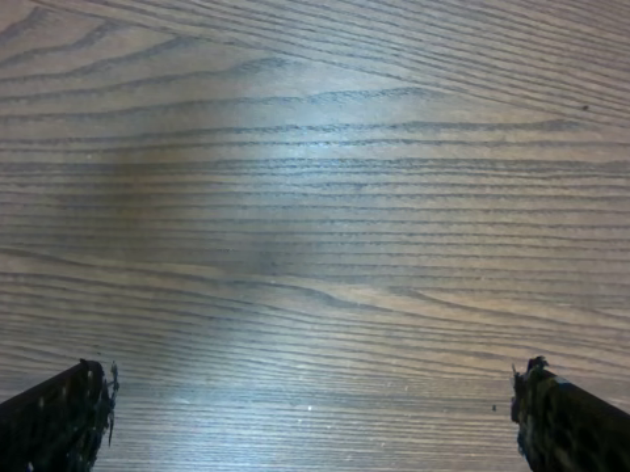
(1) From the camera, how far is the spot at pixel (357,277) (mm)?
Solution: Relative to the camera, the spot at pixel (357,277) sits at a depth of 259 millimeters.
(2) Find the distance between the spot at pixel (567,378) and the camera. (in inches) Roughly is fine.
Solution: The camera is separated from the spot at pixel (567,378) by 12 inches.
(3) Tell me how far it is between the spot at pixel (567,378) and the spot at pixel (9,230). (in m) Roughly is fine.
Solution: The spot at pixel (567,378) and the spot at pixel (9,230) sit about 0.37 meters from each other.
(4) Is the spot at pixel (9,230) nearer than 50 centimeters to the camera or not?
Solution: yep
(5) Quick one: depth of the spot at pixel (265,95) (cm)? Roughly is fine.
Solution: Measured from the camera, the spot at pixel (265,95) is 23 centimeters away.
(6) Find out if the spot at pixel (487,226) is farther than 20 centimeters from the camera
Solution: yep
